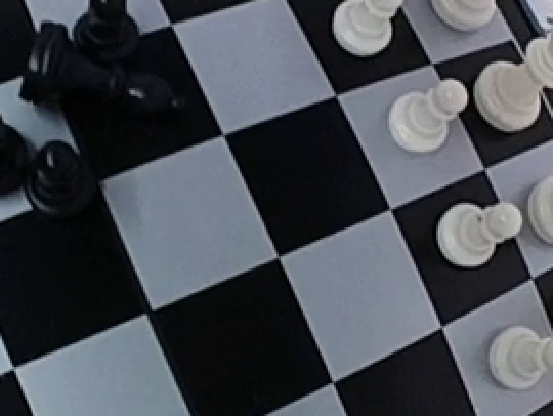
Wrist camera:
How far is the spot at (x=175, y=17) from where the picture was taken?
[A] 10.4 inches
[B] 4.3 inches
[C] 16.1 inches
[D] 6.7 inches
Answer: D
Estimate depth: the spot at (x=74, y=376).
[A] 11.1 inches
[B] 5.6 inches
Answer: B
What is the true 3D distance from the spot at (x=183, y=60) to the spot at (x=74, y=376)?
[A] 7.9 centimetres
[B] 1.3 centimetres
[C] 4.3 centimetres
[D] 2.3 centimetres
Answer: A
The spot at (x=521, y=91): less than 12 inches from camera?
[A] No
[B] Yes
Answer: B
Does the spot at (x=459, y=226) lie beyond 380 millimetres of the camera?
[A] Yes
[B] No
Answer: B
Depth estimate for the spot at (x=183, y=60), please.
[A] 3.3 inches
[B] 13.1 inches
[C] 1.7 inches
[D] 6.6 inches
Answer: D
